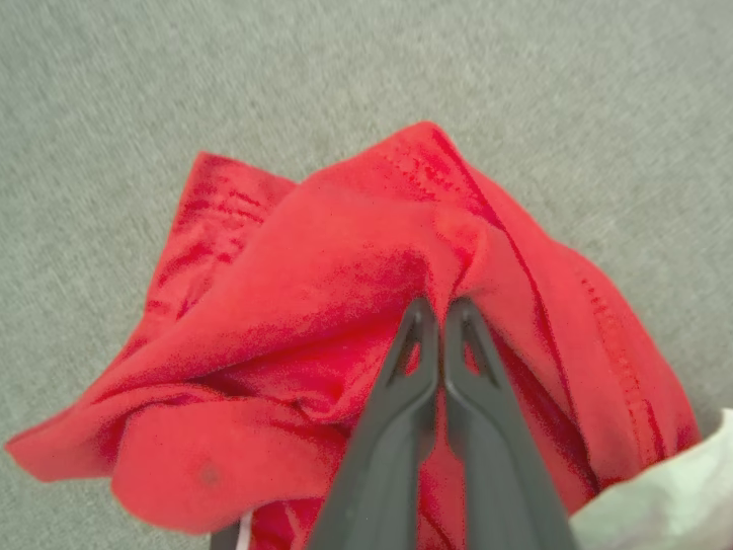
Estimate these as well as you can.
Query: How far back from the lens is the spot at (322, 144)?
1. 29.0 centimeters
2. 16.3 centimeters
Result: 2. 16.3 centimeters
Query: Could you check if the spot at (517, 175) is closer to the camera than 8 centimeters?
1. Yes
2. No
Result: 2. No
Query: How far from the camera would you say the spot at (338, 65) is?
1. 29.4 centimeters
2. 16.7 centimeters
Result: 2. 16.7 centimeters
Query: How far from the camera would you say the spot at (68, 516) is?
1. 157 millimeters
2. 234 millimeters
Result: 1. 157 millimeters
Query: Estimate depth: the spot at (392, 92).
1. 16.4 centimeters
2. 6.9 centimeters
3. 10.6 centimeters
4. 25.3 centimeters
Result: 1. 16.4 centimeters
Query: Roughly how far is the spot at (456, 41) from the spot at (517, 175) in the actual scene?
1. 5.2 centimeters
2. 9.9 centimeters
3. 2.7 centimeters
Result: 1. 5.2 centimeters
